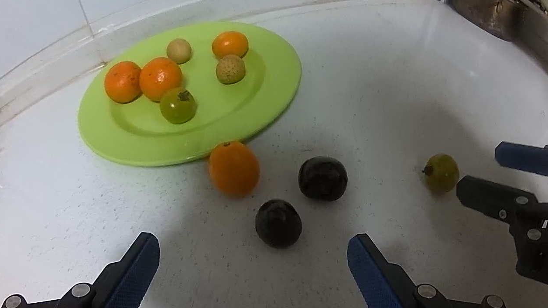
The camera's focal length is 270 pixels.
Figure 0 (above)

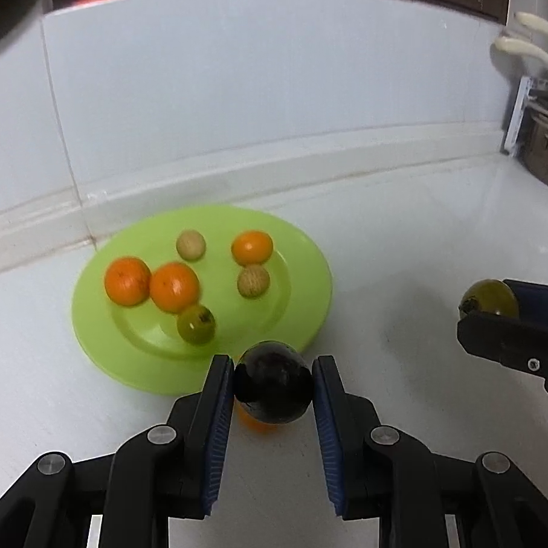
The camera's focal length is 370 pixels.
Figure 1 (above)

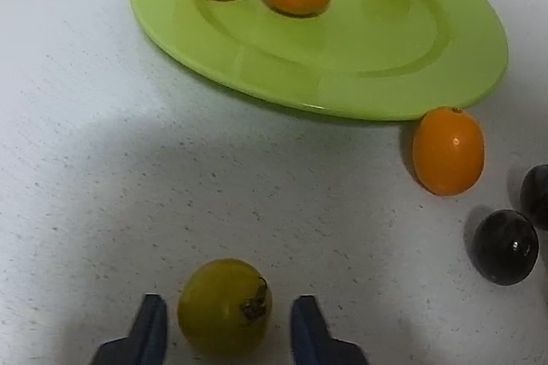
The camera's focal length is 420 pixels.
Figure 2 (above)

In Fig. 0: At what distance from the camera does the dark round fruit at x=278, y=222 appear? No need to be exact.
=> Roughly 14 centimetres.
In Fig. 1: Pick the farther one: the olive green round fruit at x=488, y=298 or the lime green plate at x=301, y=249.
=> The lime green plate.
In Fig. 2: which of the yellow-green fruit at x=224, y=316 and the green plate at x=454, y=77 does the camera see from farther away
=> It would be the green plate.
